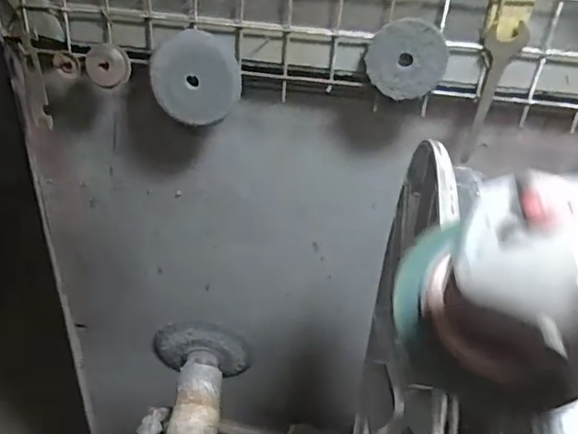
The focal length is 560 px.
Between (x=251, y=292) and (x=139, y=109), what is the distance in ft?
1.06

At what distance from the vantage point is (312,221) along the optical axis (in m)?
0.78

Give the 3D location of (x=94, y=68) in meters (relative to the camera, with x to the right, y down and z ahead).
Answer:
(-0.226, -0.172, 0.634)

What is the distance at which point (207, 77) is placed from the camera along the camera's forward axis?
63.1 cm

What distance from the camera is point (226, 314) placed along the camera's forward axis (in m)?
0.87

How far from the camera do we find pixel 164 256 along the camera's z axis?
0.84 metres

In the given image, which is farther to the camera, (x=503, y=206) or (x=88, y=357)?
(x=88, y=357)

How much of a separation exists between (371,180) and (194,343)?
1.048 feet

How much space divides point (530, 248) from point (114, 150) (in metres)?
0.65

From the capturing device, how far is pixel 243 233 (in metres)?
0.81

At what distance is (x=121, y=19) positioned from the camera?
2.038ft

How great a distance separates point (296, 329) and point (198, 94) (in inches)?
15.62

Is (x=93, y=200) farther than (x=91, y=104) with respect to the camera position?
Yes

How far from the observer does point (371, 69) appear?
0.60 meters

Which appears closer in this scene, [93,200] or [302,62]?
[302,62]

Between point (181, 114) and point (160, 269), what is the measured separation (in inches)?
11.44

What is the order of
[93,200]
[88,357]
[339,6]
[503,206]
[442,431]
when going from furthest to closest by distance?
1. [88,357]
2. [93,200]
3. [339,6]
4. [442,431]
5. [503,206]

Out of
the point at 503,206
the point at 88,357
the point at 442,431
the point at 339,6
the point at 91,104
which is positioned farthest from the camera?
the point at 88,357

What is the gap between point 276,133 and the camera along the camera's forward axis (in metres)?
0.71

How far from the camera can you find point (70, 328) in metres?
0.94

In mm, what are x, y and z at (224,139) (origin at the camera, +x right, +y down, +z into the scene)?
(-84, -100, 720)

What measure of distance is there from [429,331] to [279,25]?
0.44 m

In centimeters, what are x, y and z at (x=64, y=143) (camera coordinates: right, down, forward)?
(-30.3, -9.9, 73.7)
